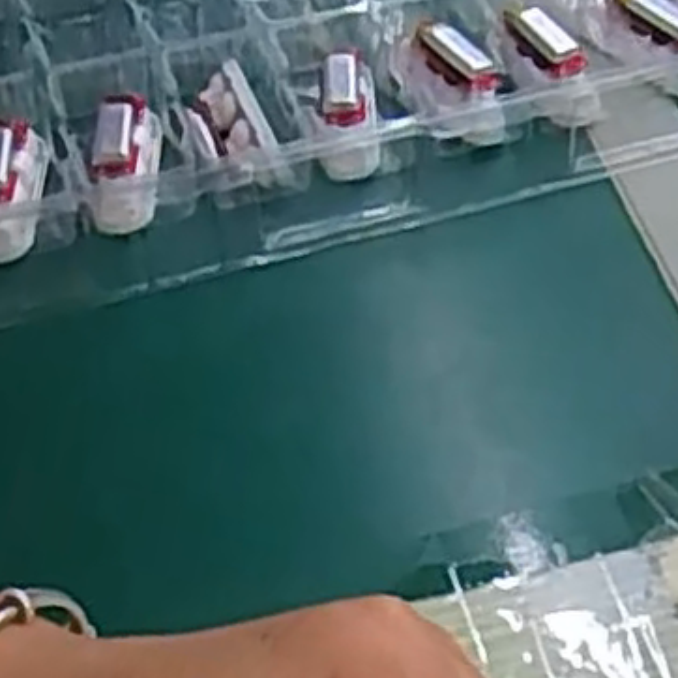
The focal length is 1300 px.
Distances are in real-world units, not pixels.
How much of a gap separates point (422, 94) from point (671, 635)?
21.9cm

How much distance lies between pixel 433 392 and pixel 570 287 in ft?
0.204

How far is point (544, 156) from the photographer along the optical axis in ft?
1.620

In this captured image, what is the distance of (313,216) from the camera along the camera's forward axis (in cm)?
46.5

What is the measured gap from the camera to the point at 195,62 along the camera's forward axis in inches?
20.11

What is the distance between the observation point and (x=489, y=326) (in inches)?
17.79

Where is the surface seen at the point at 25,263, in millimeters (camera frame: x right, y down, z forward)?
(-109, -27, 454)

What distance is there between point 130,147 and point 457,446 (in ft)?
0.525

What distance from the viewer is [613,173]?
1.602 ft

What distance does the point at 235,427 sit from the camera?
0.445 metres

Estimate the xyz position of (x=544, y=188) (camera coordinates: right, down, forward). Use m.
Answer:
(0.076, -0.056, 0.481)

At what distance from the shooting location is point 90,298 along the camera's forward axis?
44.0 cm

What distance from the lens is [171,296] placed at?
447mm

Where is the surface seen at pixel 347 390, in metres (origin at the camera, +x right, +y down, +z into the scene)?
(0.003, 0.017, 0.445)

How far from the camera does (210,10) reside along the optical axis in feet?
1.854

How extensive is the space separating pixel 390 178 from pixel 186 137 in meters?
0.078
